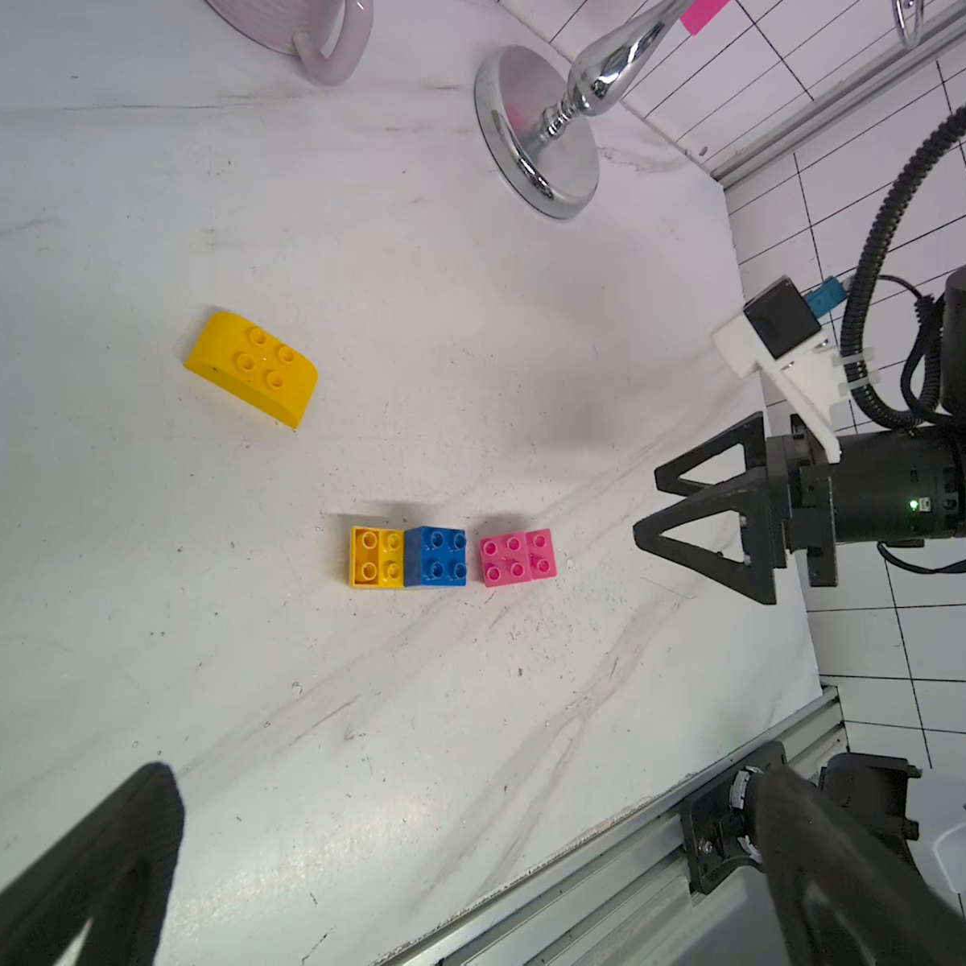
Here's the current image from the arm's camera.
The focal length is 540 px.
Hauling the yellow lego brick located at (240, 357) over to the blue brick located at (433, 548), which side of the yellow lego brick located at (240, 357) is the leading side, right or left?
right

If a finger tracing straight across the picture must touch the yellow lego brick located at (240, 357) before the blue brick located at (433, 548), does it start from the left or right?
left

